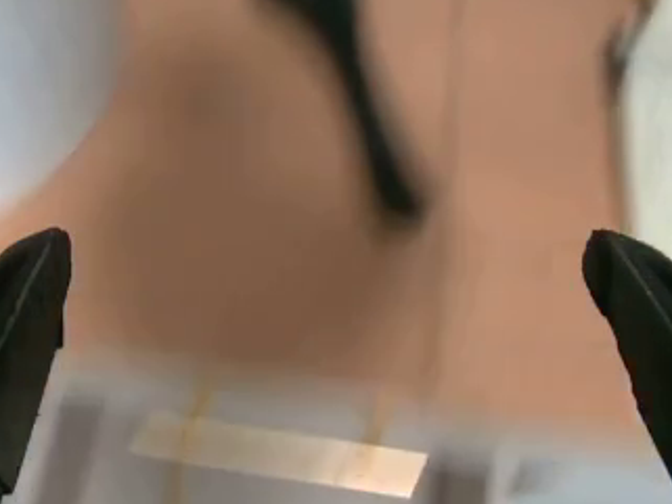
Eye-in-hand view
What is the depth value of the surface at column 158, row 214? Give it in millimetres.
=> 246 mm
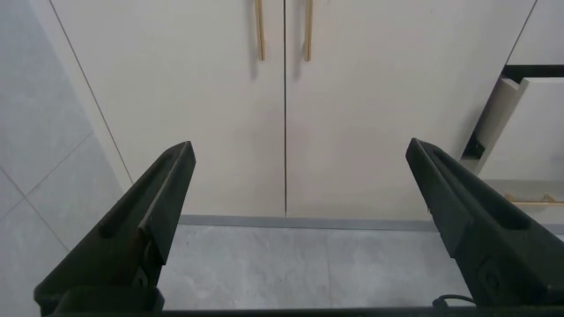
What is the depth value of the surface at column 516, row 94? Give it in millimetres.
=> 489 mm
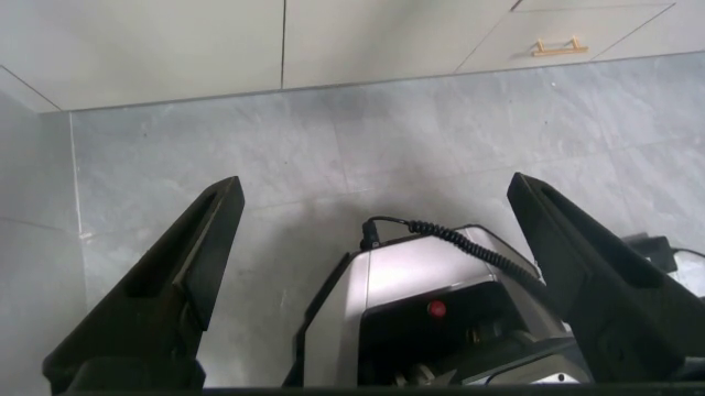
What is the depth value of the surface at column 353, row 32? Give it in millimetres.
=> 597 mm
